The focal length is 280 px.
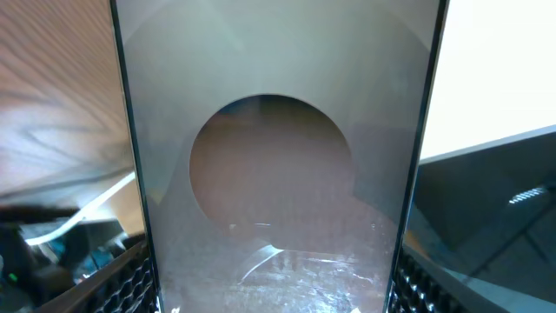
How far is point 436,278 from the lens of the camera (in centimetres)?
7.3

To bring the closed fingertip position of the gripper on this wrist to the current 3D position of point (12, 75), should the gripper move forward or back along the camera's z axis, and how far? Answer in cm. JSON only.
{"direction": "forward", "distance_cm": 13.7}

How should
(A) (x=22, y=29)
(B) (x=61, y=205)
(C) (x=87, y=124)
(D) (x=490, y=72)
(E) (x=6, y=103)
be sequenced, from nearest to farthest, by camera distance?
(A) (x=22, y=29)
(E) (x=6, y=103)
(C) (x=87, y=124)
(D) (x=490, y=72)
(B) (x=61, y=205)

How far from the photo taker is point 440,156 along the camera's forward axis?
0.664 metres

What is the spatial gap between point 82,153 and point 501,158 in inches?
29.23

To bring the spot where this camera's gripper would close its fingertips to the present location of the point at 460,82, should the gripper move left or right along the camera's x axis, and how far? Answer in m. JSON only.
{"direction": "right", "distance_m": 0.322}

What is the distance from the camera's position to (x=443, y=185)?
2.476 ft

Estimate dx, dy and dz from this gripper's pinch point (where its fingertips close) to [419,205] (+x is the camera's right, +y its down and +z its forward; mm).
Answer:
(452, 124, 817)

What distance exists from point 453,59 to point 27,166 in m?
0.657

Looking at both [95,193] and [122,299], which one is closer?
[122,299]

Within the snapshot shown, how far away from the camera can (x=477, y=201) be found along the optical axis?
700 millimetres

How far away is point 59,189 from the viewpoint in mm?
466

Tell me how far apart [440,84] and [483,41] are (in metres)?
0.120

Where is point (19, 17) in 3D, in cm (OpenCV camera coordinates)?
(-18.2, -9.7, 19.6)

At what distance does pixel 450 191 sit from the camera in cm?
75.0

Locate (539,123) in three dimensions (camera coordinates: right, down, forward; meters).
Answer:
(0.394, -0.050, 0.424)

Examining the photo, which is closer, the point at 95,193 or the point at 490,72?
the point at 490,72

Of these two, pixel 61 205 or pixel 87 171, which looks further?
pixel 61 205

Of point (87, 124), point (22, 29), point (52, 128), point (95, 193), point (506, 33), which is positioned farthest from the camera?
point (95, 193)

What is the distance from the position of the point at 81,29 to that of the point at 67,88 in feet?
0.259

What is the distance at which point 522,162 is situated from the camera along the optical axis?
525 mm

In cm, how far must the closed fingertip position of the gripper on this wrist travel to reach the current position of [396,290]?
4.2

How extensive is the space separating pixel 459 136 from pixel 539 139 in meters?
0.132

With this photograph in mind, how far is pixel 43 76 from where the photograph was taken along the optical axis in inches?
9.85

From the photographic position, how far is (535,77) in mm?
392

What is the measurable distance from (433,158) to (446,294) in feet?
2.316

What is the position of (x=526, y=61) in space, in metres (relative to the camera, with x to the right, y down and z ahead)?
(0.344, -0.134, 0.390)
